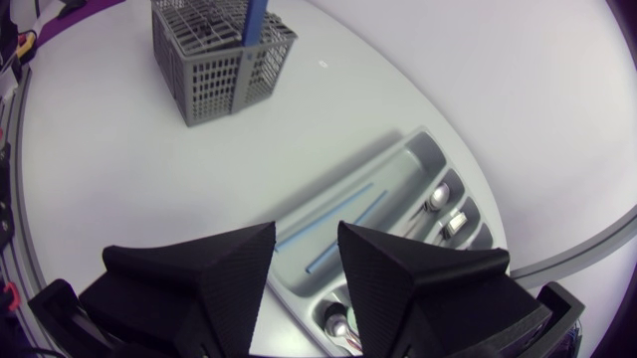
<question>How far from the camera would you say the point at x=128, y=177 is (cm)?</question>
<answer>It's 20.8 centimetres away.</answer>
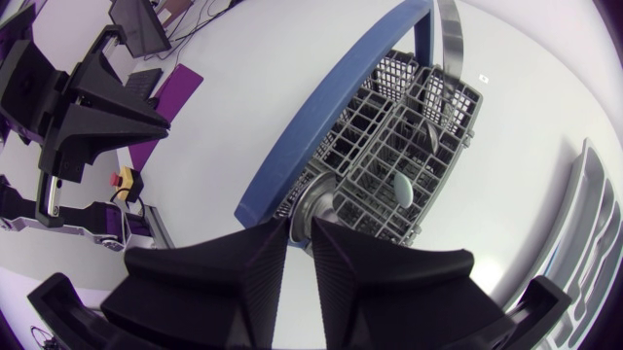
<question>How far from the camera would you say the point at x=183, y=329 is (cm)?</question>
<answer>It's 2.8 centimetres away.</answer>
